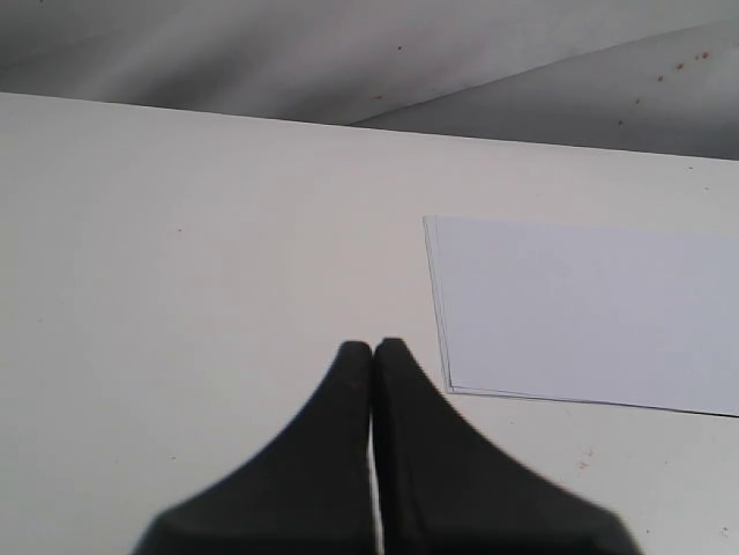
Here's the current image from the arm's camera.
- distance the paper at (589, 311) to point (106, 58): 62.4 cm
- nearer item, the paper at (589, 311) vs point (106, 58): The paper at (589, 311)
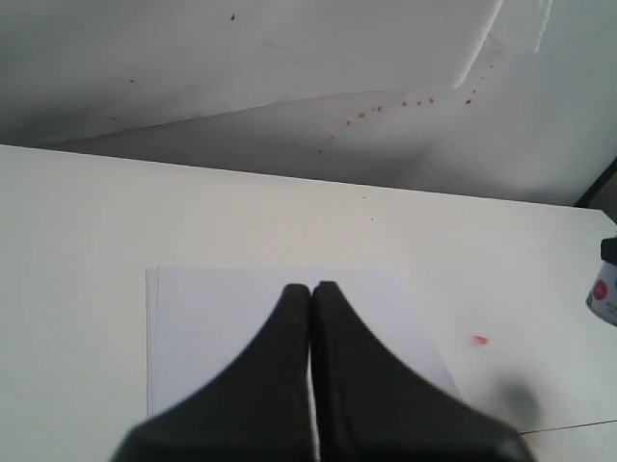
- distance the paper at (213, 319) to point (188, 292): 4.0 cm
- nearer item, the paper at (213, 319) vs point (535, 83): The paper at (213, 319)
